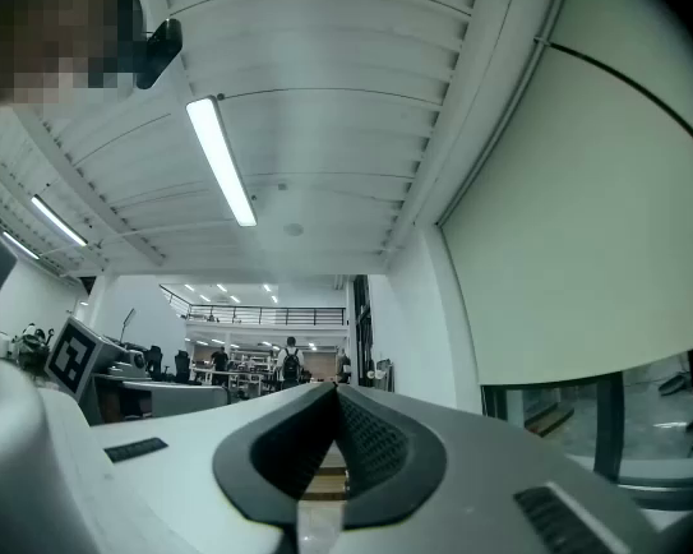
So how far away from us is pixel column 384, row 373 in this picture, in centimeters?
In camera coordinates, pixel column 384, row 373 has a depth of 243 cm.

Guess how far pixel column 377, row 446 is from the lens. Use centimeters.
In this image, the depth of pixel column 377, row 446 is roughly 6 cm.

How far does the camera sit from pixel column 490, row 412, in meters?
The z-distance from the camera to pixel column 490, row 412 is 1.05 m.

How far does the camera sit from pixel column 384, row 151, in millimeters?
Pixel column 384, row 151 has a depth from the camera of 1433 mm.

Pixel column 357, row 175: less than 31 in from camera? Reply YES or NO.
NO.

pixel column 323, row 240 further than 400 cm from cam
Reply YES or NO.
NO.

